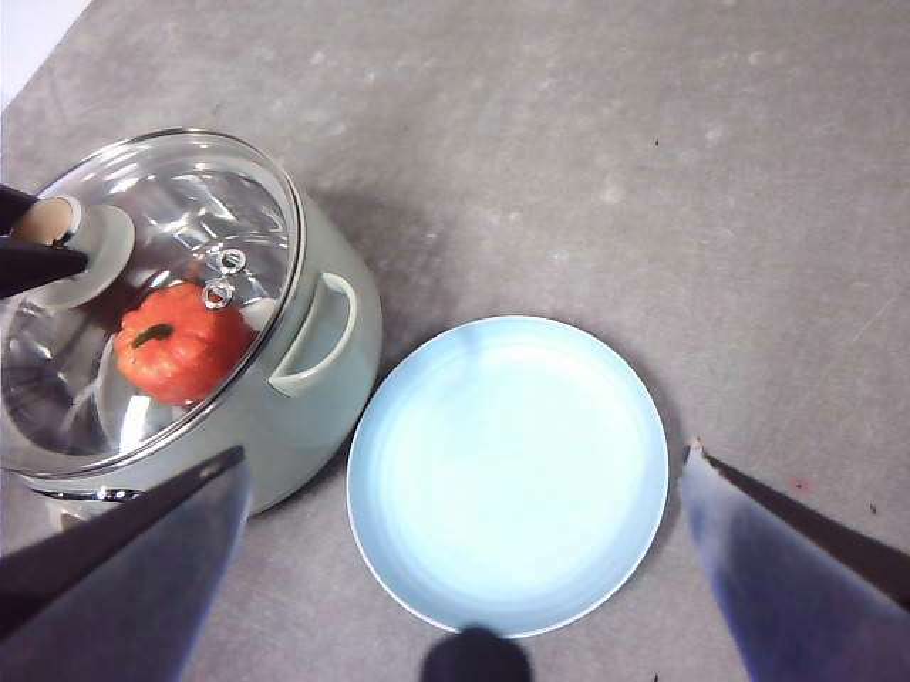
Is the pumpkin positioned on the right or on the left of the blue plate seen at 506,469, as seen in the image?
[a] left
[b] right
a
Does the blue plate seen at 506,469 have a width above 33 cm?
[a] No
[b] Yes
a
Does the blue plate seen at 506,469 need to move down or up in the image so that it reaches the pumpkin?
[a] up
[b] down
a
